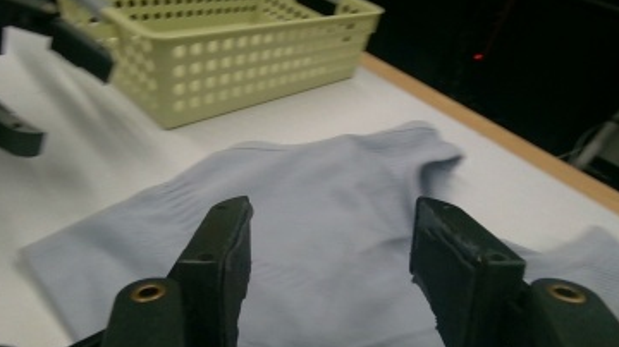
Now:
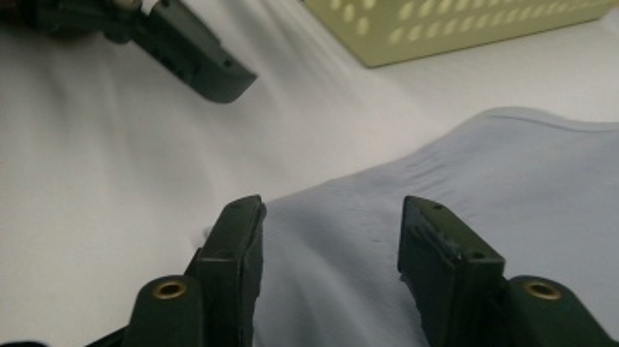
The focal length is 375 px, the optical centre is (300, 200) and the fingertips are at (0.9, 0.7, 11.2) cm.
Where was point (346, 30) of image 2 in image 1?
[147, 105]
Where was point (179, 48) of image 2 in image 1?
out of view
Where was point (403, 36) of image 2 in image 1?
[186, 105]
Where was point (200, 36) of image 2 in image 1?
out of view
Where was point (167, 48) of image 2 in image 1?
out of view
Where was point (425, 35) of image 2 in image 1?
[205, 102]
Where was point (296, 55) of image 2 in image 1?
[109, 127]
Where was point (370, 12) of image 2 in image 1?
[156, 92]
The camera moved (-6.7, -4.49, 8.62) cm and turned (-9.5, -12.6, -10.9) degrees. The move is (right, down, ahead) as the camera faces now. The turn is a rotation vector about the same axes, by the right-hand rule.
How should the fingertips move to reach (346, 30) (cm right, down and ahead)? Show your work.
Same point in image 1: (147, 105)
Lens distortion: small
Corrected for the turn = (147, 105) rotated by (9.5, 12.6, 10.9) degrees = (256, 23)
Shift in x = 256 - 346 = -90 px
Pixels from centre = 256 - 300 = -44 px
Depth = (focal length * move right - pixels from centre * move ahead) / shift = (375 * (-6.7) - (-44) * 8.62) / (-90) = (-2512.5 - (-379.28)) / (-90) = -2133.22 / (-90) = 23.7 cm
Right of the camera: about 2.9 cm
Down from the camera: about -10.9 cm
Offset = (right, down, depth) - fingertips = (2.9, -10.9, 23.7) - (0.9, 0.7, 11.2) = (2.0, -11.6, 12.5) cm
Between the fingers? no
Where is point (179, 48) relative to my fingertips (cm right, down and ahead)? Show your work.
Same point in image 1: out of view, so can't triangulate
Estimated depth: about 12.8 cm
Right of the camera = (x - centre x) * depth / focal length = (179 - 300) * 12.8 / 375 = -4.1 cm
Down from the camera = (y - centre y) * depth / focal length = (48 - 200) * 12.8 / 375 = -5.2 cm
Offset = (right, down, depth) - fingertips = (-4.1, -5.2, 12.8) - (0.9, 0.7, 11.2) = (-5.0, -5.9, 1.6) cm
Between the fingers? no
